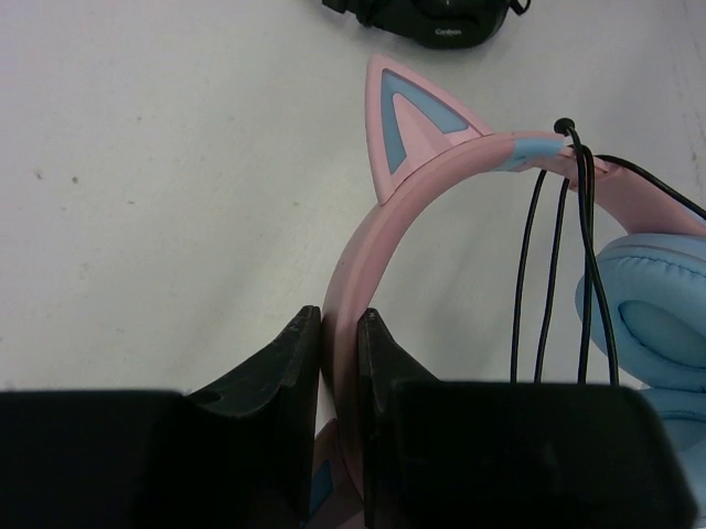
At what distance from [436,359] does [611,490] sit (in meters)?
0.325

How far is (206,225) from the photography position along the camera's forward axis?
34.2cm

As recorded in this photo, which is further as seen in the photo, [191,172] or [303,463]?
[191,172]

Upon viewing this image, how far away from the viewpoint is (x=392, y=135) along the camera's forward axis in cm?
14.6

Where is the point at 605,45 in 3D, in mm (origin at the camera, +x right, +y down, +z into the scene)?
(253, -228, 433)

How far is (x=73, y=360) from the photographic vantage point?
309mm

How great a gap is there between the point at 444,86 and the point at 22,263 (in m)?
0.377

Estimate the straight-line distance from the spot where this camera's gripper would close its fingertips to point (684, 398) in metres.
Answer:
0.155

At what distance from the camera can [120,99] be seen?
35.2 centimetres

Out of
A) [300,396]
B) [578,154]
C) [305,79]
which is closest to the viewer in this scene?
[300,396]

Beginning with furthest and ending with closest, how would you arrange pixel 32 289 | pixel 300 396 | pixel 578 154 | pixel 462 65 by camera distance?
pixel 462 65 > pixel 32 289 > pixel 578 154 > pixel 300 396

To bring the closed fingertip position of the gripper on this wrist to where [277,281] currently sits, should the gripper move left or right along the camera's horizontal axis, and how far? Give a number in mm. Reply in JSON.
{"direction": "left", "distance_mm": 56}

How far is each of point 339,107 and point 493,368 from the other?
0.258 meters

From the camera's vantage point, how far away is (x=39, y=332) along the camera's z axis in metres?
0.310

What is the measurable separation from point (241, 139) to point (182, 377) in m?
0.196

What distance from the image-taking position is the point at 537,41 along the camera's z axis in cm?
42.2

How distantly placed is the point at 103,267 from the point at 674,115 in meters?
0.544

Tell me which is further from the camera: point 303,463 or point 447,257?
point 447,257

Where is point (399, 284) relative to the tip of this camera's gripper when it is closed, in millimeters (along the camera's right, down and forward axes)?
(42, -4, 205)

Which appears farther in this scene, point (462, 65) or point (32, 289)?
point (462, 65)

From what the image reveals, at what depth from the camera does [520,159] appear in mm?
166

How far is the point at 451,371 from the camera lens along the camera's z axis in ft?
1.134

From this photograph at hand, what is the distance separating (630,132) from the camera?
16.36 inches

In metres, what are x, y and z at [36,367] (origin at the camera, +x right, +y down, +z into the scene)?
(-0.228, 0.070, 0.305)

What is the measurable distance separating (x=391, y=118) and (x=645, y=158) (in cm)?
38.2

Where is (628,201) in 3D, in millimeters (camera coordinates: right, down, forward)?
(119, -30, 187)

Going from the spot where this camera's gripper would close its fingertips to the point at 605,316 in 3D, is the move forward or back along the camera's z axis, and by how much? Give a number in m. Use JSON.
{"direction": "forward", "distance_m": 0.047}
